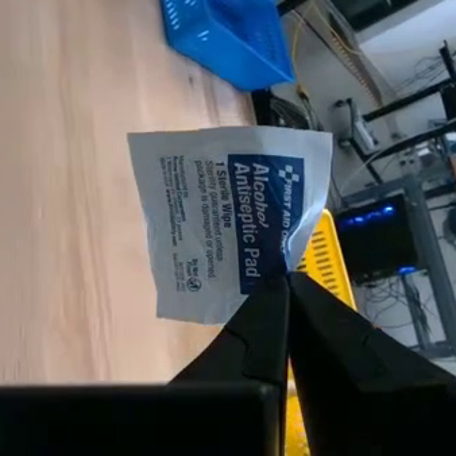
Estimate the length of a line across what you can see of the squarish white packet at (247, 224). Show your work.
Real size ≈ 4.5 cm
Endpoints: (147, 230), (315, 220)
Size in the image = √((315 − 147)² + (230 − 220)²) = 168 px
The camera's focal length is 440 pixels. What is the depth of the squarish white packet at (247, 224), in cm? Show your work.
Distance from the camera = focal length × real size ÷ size in the image = 440 × 4.5 ÷ 168 = 11.8 cm
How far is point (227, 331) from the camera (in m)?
0.073
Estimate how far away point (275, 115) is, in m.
0.501
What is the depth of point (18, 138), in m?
0.238
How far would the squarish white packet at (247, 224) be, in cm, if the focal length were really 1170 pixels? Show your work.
Distance from the camera = focal length × real size ÷ size in the image = 1170 × 4.5 ÷ 168 = 31.3 cm
